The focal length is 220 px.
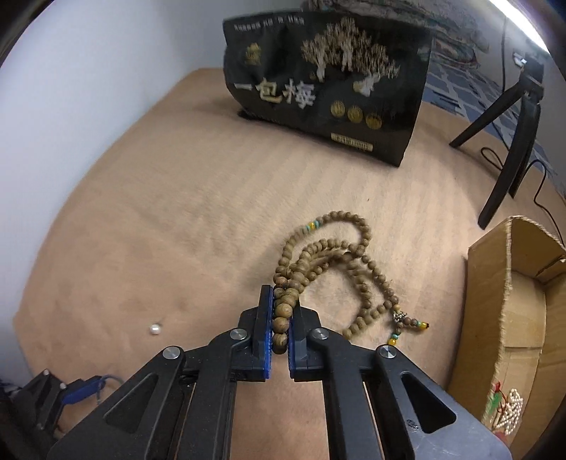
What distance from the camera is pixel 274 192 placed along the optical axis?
196 mm

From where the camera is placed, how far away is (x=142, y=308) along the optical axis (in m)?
0.16

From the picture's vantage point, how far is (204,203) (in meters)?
0.20

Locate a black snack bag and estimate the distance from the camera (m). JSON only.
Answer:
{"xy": [325, 88], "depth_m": 0.177}

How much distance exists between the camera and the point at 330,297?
0.14 m

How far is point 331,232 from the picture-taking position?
169 millimetres

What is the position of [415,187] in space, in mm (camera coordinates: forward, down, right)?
(182, -48, 135)

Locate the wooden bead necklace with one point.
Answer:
[340,272]

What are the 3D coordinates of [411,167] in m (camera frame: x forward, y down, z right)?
(0.194, -0.072, 0.142)

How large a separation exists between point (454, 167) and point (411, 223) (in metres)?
0.12

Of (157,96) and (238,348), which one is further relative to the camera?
(157,96)

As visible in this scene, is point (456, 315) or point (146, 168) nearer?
point (456, 315)

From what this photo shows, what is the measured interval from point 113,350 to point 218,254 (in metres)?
0.14

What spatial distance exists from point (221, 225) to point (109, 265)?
0.459ft

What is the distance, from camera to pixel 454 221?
15.9cm

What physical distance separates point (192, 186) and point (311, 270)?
15.1cm

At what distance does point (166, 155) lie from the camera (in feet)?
0.82

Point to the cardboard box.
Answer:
[509,304]

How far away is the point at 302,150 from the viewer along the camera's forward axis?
0.720ft

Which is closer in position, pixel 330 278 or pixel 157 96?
pixel 330 278
